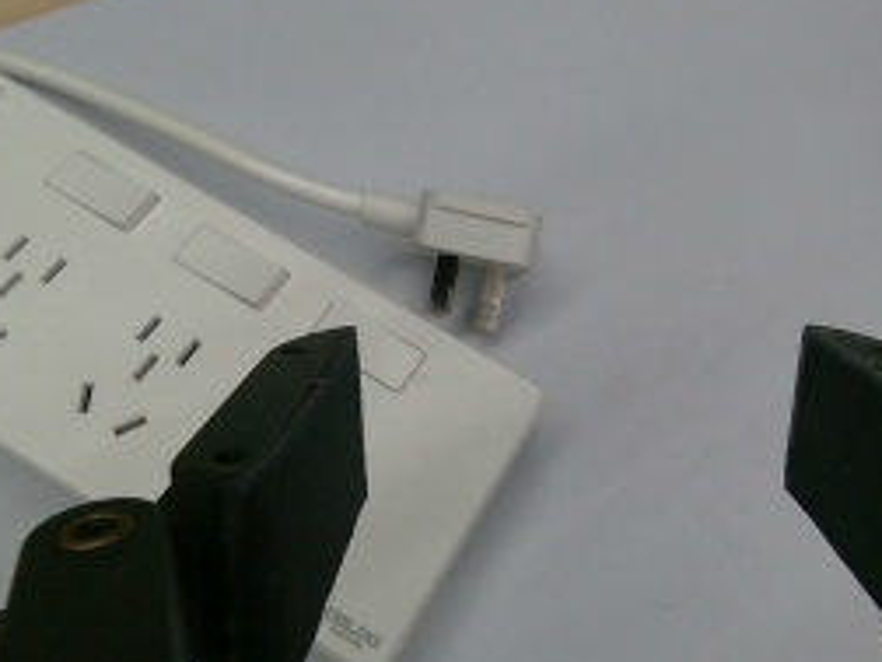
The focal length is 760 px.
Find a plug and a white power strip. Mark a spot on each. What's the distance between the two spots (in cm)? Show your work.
Plug: at (474, 229), depth ≈ 21.5 cm
White power strip: at (29, 274), depth ≈ 20.2 cm
Offset across the image ≈ 12.0 cm
Depth offset = 21.5 - 20.2 = 1.3 cm
Distance = √(offset across the image² + depth offset²) = √(12.0² + 1.3²) = 12.1 cm
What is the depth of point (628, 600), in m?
0.215
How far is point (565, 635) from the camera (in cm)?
20.9
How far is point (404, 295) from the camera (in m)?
0.241
